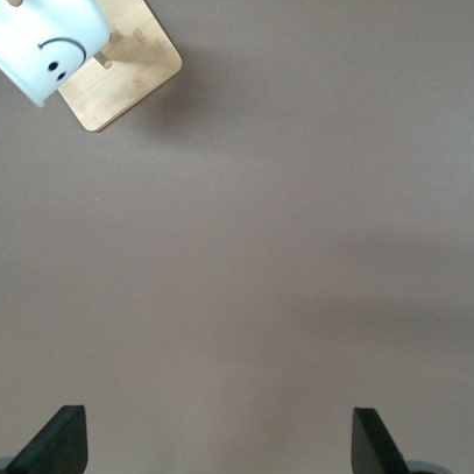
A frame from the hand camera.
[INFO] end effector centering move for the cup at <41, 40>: Left by 138 mm / up by 206 mm.
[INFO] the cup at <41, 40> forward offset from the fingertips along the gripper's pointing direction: 174 mm.
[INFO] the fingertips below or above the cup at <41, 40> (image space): Below.
